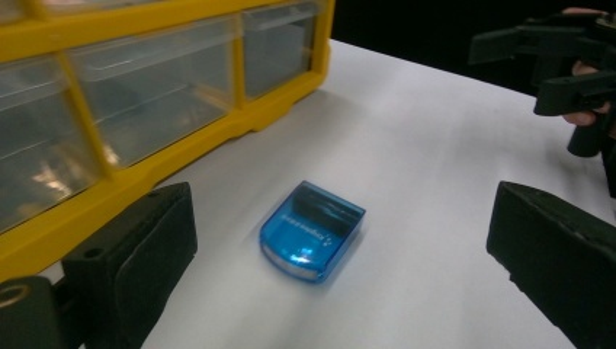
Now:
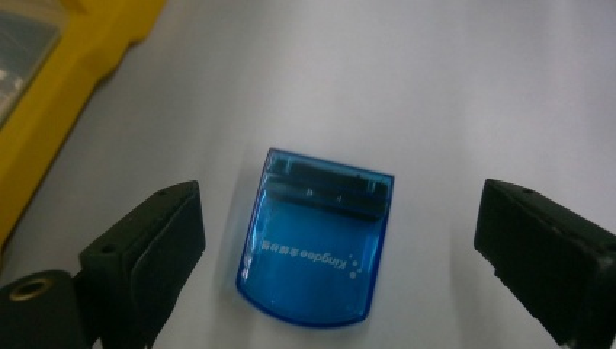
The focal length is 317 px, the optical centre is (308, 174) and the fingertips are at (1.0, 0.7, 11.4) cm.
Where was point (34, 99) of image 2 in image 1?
[196, 136]
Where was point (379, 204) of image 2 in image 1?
[352, 220]
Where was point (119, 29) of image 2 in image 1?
[252, 120]
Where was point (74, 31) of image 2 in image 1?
[233, 114]
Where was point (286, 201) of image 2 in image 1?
[302, 203]
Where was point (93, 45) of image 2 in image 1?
[237, 121]
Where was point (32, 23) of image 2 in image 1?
[218, 106]
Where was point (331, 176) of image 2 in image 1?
[330, 200]
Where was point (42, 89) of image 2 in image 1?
[204, 132]
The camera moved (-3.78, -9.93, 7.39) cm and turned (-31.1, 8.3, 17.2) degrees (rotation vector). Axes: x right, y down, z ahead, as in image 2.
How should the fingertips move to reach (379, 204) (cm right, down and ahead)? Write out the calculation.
In image 1: (352, 220)
Lens distortion: small
With the camera's turn undone = (352, 220) rotated by (31.1, -8.3, -17.2) degrees = (292, 34)
Disparity in y = 34 - 204 = -170 px
Pixels from centre = 34 - 174 = -140 px
Depth = (focal length * move down - pixels from centre * move ahead) / disparity = (317 * (-9.93) - (-140) * 7.39) / (-170) = (-3147.81 - (-1034.6)) / (-170) = -2113.21 / (-170) = 12.4 cm
Right of the camera = (x - centre x) * depth / focal length = (379 - 308) * 12.4 / 317 = 2.8 cm
Down from the camera = (y - centre y) * depth / focal length = (204 - 174) * 12.4 / 317 = 1.2 cm
From the fingertips = (right, down, depth) - fingertips = (2.8, 1.2, 12.4) - (1.0, 0.7, 11.4) = (1.8, 0.5, 1.0) cm
Would the fingertips close on that exact spot? maybe
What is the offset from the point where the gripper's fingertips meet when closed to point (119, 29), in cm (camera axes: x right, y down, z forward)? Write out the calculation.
In image 1: (252, 120)
Lens distortion: small
With the camera's turn undone = (252, 120) rotated by (31.1, -8.3, -17.2) degrees = (129, -67)
Disparity in y = -67 - 29 = -96 px
Pixels from centre = -67 - 174 = -241 px
Depth = (focal length * move down - pixels from centre * move ahead) / disparity = (317 * (-9.93) - (-241) * 7.39) / (-96) = (-3147.81 - (-1780.99)) / (-96) = -1366.82 / (-96) = 14.2 cm
Right of the camera = (x - centre x) * depth / focal length = (119 - 308) * 14.2 / 317 = -8.5 cm
Down from the camera = (y - centre y) * depth / focal length = (29 - 174) * 14.2 / 317 = -6.5 cm
From the fingertips = (right, down, depth) - fingertips = (-8.5, -6.5, 14.2) - (1.0, 0.7, 11.4) = (-9.5, -7.2, 2.8) cm
Would the fingertips close on that exact spot? no
